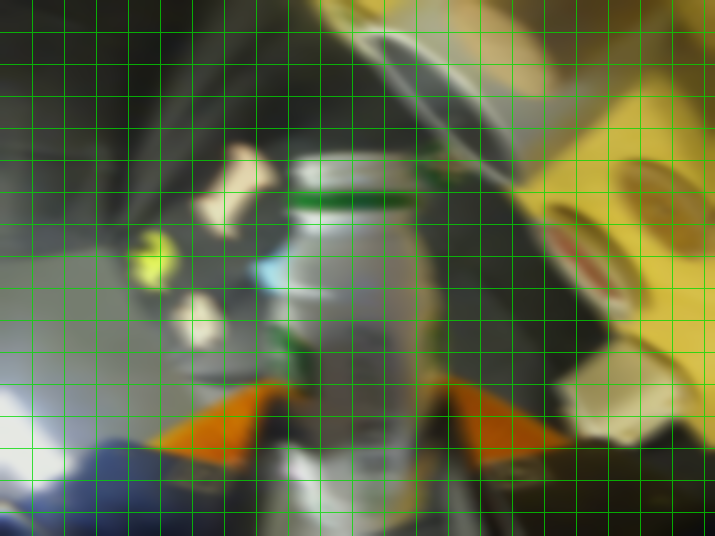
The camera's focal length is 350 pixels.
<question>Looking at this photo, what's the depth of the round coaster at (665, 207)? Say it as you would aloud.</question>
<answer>Sixteen centimetres.</answer>
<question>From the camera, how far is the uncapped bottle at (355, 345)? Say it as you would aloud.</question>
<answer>Nine centimetres.</answer>
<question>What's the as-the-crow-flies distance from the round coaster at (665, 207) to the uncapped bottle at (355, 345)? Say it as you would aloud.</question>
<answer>Twenty-two centimetres.</answer>
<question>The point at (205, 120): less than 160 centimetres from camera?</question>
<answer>Yes.</answer>
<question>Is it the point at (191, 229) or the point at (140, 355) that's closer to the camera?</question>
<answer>The point at (191, 229).</answer>
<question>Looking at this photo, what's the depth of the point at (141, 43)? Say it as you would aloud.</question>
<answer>Fifty-eight centimetres.</answer>
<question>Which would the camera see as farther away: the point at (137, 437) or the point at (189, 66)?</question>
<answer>The point at (137, 437).</answer>
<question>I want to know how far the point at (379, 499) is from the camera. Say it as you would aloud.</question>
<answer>Eleven centimetres.</answer>
